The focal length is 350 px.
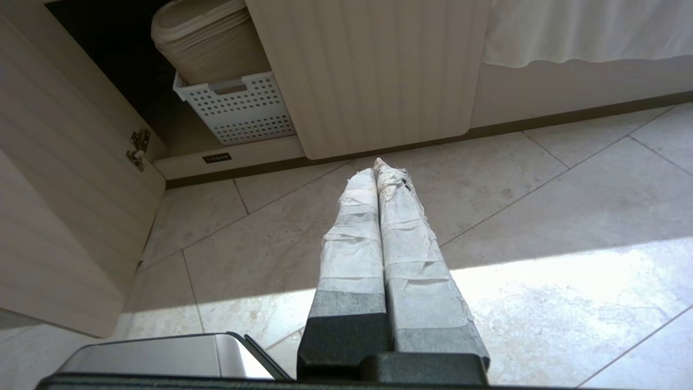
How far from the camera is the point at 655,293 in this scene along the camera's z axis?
2.029ft

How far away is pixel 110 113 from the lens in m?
0.765

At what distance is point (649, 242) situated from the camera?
67.2 cm

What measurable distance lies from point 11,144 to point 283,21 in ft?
1.596

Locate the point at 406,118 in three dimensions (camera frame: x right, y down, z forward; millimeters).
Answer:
(136, -178, 795)

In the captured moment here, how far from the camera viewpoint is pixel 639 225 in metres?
0.694

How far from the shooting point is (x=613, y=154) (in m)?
0.797

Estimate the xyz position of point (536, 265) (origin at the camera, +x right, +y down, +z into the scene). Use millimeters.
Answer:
(375, 137, 682)

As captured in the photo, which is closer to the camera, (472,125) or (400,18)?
(400,18)

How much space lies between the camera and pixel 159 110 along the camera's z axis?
3.506 feet

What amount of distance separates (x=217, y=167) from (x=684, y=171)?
1089 millimetres

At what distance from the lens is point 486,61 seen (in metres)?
0.689

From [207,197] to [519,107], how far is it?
822 mm

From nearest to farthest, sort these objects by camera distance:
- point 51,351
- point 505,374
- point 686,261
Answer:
point 505,374 → point 686,261 → point 51,351

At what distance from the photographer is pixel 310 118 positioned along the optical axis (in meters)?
0.772

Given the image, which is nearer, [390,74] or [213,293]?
[390,74]

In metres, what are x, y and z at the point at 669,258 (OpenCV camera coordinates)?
(0.615, 0.118, 0.649)

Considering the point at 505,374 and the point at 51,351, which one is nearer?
the point at 505,374

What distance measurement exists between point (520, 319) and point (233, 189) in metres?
0.742

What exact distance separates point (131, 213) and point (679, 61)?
124.9 cm

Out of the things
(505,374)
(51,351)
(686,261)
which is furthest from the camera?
(51,351)

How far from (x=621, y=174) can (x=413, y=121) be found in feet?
1.571

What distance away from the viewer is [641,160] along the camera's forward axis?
0.776 meters
